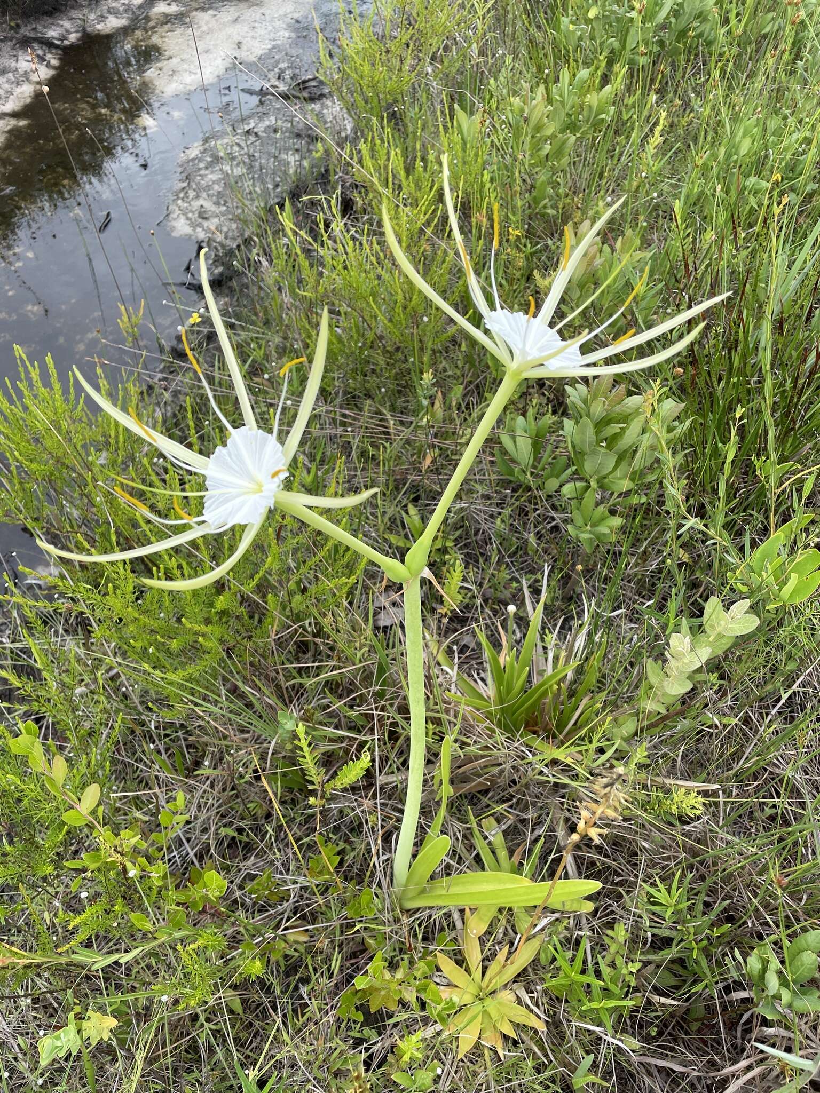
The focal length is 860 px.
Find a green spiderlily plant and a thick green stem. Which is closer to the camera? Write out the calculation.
Green spiderlily plant: pixel (266, 490), depth ≈ 39.0 cm
Thick green stem: pixel (419, 635), depth ≈ 45.7 cm
Comparison: 39.0 < 45.7
Closer to the camera: green spiderlily plant
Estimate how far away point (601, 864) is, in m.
0.59
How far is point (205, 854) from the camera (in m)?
0.63
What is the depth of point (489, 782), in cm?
61.2
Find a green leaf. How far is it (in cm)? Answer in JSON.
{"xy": [497, 892], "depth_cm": 49.9}
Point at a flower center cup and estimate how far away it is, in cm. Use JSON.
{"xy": [243, 478], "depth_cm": 40.5}
